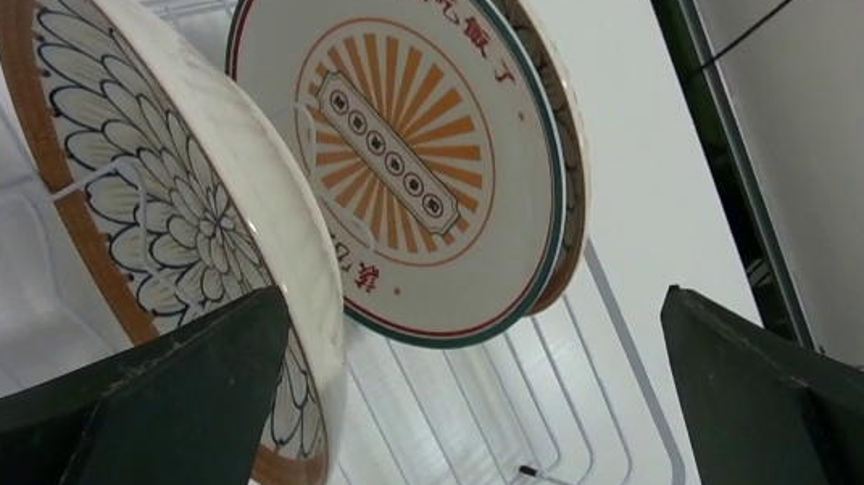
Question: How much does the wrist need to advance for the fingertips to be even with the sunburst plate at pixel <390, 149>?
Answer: 13.3 centimeters along the approach axis.

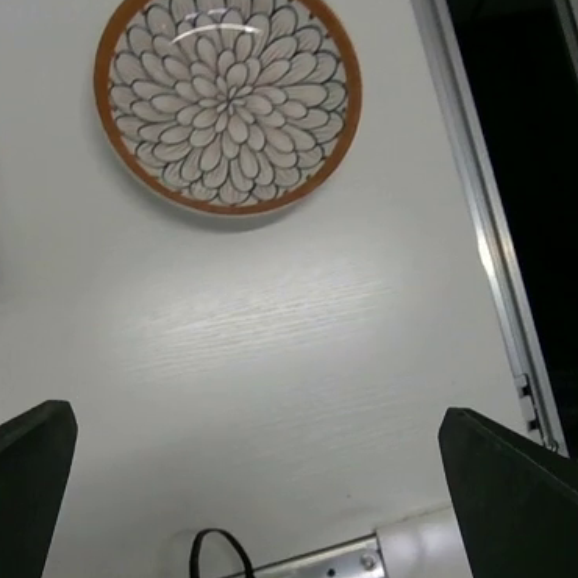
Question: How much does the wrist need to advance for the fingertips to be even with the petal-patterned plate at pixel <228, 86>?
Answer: 39.3 centimeters along the approach axis.

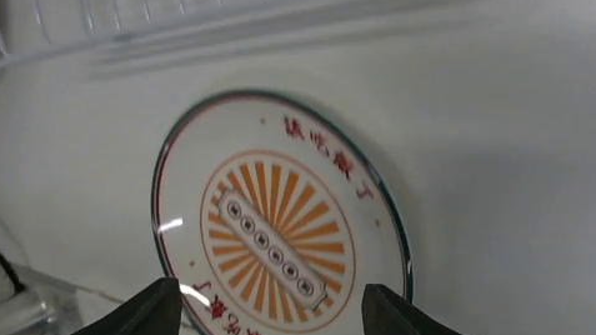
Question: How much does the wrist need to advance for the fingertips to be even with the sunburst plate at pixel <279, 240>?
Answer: 11.5 centimeters along the approach axis.

